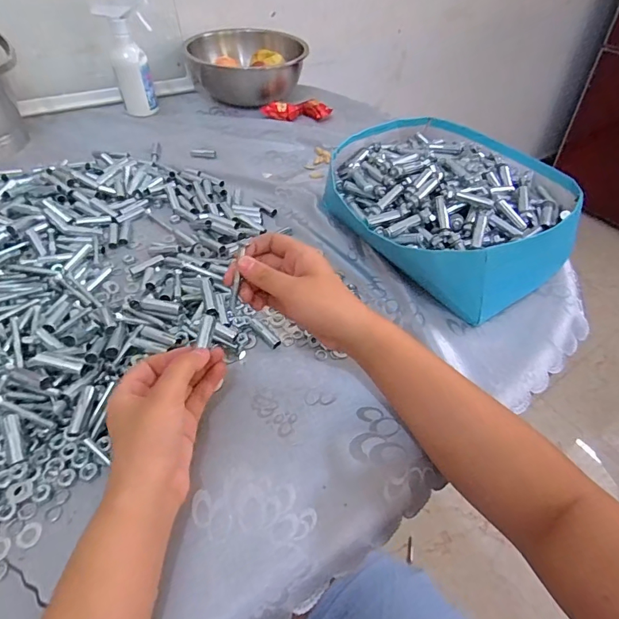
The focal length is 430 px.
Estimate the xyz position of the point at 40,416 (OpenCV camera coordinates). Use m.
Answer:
(-0.215, 0.084, 0.374)

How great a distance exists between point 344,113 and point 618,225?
5.793ft

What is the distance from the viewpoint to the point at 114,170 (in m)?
0.624

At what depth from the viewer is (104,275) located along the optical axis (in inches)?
19.84

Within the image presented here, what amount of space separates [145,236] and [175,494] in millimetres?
353

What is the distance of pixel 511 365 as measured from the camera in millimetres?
423

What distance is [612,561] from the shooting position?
0.270 metres

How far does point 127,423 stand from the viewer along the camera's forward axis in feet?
1.035

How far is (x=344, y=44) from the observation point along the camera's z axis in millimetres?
1085

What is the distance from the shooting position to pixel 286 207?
23.52 inches

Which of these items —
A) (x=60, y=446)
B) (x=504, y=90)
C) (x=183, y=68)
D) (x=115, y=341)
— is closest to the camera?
(x=60, y=446)

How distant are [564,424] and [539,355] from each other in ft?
3.234

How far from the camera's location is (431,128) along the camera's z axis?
0.597m

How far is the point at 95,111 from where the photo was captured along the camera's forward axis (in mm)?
792

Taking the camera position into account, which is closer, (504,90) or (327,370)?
(327,370)

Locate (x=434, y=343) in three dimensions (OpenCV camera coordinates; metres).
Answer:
(0.130, 0.034, 0.434)

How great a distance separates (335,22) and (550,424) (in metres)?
1.262

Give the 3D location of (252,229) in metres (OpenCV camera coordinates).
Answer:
(-0.070, -0.105, 0.555)

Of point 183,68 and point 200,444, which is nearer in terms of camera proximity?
point 200,444

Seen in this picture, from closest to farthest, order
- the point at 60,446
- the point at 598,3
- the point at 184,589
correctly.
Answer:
the point at 184,589
the point at 60,446
the point at 598,3

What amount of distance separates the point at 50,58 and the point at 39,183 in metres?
0.355

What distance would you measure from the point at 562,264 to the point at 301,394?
0.364 metres

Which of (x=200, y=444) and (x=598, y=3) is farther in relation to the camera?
(x=598, y=3)
